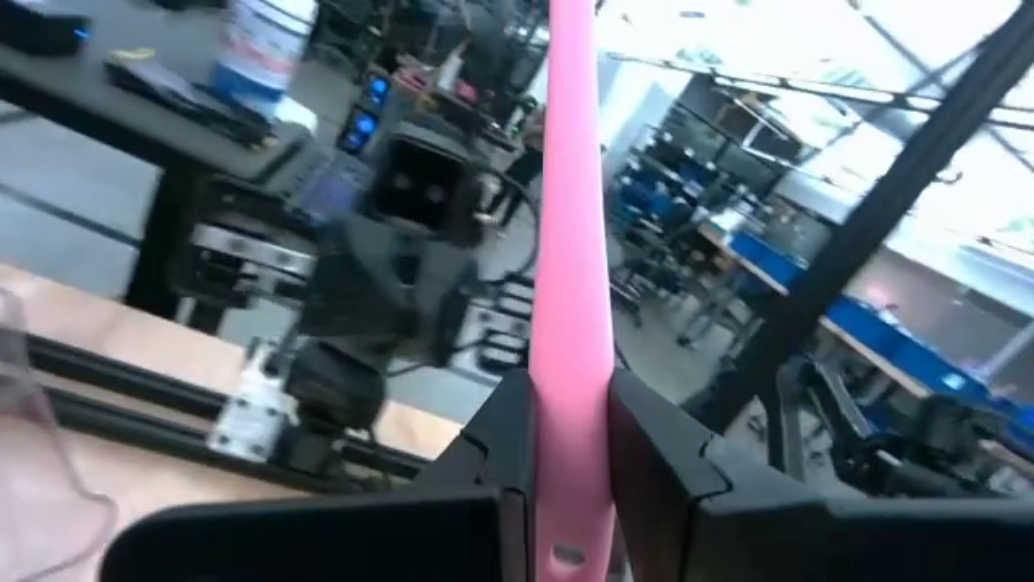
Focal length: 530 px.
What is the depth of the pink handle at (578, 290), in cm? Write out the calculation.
Physical size ~ 1.4 cm
Endpoints: (535, 290), (608, 290)
Size in the image = 608 - 535 = 73 px
Distance from the camera = focal length * physical size / size in the image = 530 * 1.4 / 73 = 10.2 cm
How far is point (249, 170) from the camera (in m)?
0.70
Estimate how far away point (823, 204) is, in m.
4.55
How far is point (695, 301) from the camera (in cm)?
523.9
